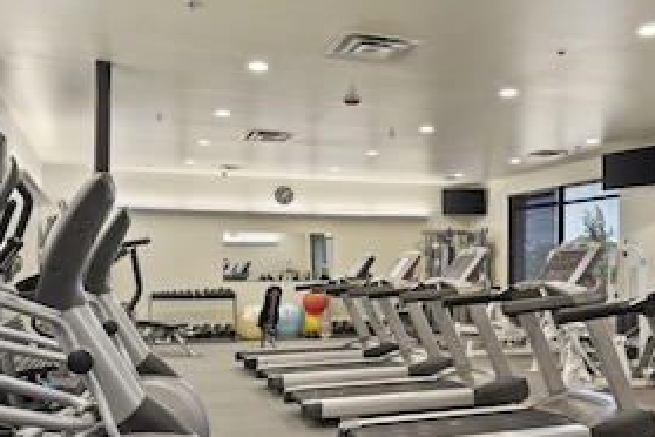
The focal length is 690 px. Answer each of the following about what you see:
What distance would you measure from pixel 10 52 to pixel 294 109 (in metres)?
2.81

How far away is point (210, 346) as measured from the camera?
11356 mm

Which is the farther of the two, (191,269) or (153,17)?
(191,269)

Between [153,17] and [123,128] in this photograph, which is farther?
[123,128]

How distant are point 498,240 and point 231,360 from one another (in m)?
5.77

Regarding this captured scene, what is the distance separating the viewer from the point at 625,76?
6.22m

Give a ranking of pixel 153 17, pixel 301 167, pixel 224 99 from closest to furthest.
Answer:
pixel 153 17
pixel 224 99
pixel 301 167

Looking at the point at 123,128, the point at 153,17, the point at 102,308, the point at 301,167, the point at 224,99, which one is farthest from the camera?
the point at 301,167

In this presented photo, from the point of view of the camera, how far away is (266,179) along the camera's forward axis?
12.9m

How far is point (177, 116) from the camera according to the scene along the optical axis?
797 centimetres

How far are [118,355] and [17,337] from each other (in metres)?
1.26

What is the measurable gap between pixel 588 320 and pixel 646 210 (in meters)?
6.32

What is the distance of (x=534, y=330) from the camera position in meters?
4.64

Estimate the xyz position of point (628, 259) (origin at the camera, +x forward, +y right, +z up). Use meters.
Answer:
(7.38, 3.30, -0.47)

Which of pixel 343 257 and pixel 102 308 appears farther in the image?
pixel 343 257

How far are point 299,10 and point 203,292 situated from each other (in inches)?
324

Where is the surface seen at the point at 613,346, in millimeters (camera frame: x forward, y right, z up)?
(3982, 1724, -773)

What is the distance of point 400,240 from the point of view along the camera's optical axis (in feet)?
45.0

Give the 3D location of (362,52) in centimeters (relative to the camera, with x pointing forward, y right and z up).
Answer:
(568, 30, 128)

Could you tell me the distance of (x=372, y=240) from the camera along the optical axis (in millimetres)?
13599

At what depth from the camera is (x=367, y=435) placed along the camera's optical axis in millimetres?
4246

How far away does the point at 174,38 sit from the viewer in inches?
214

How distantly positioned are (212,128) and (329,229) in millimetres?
5208
